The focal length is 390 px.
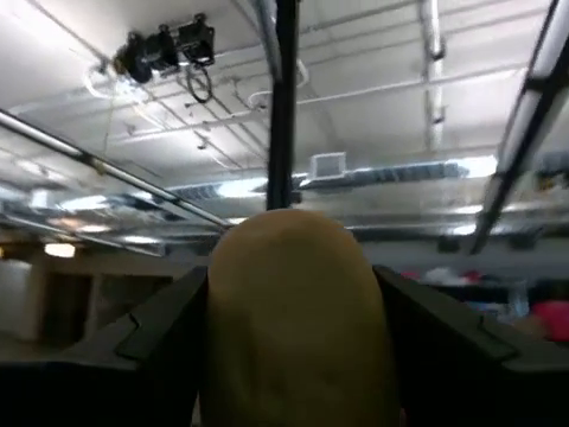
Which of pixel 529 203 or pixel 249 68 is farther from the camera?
pixel 529 203

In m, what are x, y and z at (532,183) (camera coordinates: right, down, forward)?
(2.695, -0.329, 4.420)

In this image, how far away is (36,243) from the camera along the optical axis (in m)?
5.106

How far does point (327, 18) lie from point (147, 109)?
1.806 meters

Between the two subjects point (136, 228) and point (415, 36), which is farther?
point (136, 228)

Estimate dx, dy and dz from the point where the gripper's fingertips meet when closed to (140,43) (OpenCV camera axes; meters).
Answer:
(-1.079, -1.291, 2.677)

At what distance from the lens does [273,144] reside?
64.7cm

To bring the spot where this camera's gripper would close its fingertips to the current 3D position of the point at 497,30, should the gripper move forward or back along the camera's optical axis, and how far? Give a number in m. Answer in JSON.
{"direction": "forward", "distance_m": 2.517}

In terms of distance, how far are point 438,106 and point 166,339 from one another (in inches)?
142.91

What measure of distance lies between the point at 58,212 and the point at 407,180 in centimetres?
471.9

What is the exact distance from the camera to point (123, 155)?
164.78 inches

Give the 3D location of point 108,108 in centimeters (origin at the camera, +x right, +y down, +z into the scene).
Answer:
(-160.8, -95.8, 337.8)

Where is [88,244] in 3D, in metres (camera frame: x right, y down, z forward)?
(-2.845, 0.456, 5.327)

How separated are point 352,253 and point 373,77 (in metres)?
3.202

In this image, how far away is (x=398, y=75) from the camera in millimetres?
3014

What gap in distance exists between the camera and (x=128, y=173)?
14.825 feet

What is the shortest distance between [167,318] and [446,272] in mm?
5263

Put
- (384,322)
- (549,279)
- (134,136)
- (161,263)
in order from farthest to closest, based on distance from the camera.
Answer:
(161,263), (549,279), (134,136), (384,322)

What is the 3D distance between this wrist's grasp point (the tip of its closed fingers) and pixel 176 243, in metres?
5.794

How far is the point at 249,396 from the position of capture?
3.06 inches

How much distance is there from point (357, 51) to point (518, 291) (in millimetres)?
3540

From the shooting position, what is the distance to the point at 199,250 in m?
5.704

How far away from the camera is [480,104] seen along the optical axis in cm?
332.1

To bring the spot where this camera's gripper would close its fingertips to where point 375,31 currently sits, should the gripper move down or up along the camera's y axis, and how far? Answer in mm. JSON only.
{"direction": "up", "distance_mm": 1233}

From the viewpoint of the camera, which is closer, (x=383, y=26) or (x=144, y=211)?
(x=383, y=26)

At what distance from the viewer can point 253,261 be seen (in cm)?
8.6

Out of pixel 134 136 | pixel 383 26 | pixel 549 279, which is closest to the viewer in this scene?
pixel 383 26
